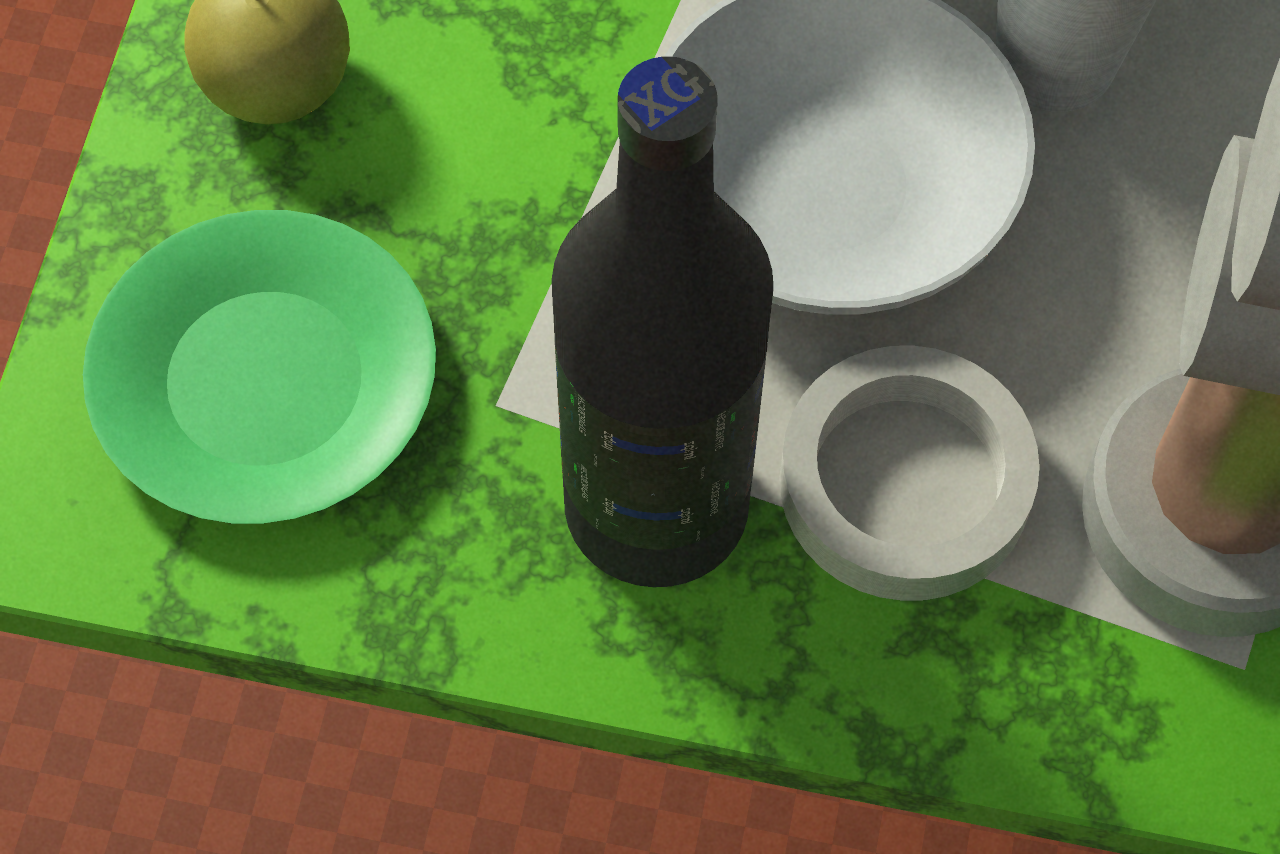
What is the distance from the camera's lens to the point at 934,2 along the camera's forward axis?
1061mm

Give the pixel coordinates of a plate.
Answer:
(259, 366)

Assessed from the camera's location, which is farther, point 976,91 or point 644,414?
point 976,91

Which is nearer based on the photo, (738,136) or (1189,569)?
(1189,569)

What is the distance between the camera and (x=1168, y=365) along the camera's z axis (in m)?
1.036

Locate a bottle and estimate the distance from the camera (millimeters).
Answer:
(660, 344), 813 millimeters

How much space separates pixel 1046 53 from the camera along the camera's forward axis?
1044mm

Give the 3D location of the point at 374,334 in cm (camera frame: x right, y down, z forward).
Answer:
(-11.1, -3.9, 103.1)

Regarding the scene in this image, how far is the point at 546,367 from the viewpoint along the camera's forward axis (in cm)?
103.4

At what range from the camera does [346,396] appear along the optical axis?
3.359 ft

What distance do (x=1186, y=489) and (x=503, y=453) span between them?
10.90 inches

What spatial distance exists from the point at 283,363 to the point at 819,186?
0.243 meters

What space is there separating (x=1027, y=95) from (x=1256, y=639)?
26.3cm

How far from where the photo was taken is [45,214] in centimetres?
206.8

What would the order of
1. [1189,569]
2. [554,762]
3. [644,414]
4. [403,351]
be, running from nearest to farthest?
[644,414], [1189,569], [403,351], [554,762]

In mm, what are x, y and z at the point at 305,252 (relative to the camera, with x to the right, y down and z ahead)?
(-142, -74, 1043)

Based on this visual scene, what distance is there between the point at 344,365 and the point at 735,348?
0.257m

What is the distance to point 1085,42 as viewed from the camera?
102.9 cm

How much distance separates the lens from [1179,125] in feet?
3.566
